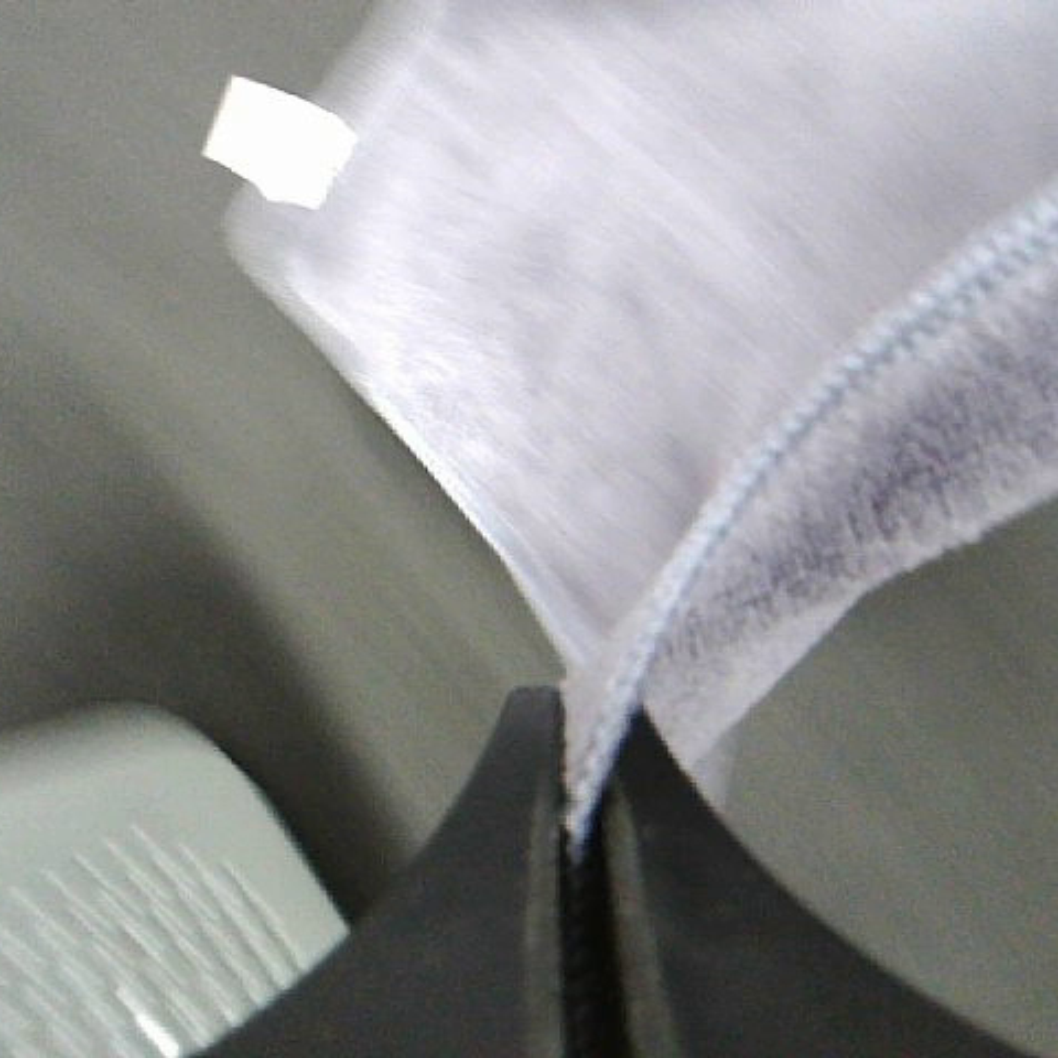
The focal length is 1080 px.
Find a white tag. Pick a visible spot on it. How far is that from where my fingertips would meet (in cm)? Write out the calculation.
Where the fingertips would meet: pixel (561, 766), depth ≈ 12.1 cm
White tag: pixel (283, 137), depth ≈ 32.2 cm
Forward = object depth - fingertip depth = 32.2 - 12.1 = 20.1 cm
Right of the fingertips ≈ -8.2 cm
Down from the fingertips ≈ -13.3 cm
Total distance = sqrt(forward^2 + right^2 + down^2) = sqrt(20.1^2 + (-8.2)^2 + (-13.3)^2) = 25.5 cm
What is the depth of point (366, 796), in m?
0.329
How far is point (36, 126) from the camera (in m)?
0.353
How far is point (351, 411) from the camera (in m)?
0.323
